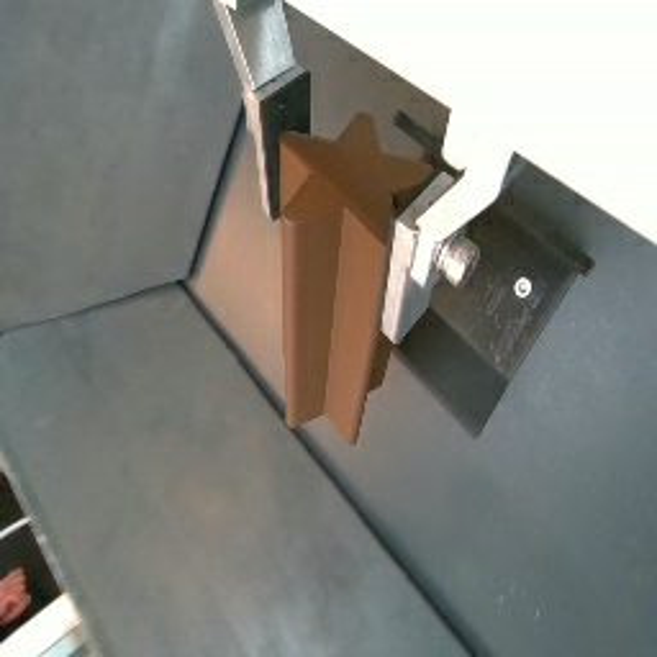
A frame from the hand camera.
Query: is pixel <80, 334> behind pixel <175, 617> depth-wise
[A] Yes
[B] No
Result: A
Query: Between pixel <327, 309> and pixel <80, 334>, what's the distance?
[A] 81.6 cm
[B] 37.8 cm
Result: B
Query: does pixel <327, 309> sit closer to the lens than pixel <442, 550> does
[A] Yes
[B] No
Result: A
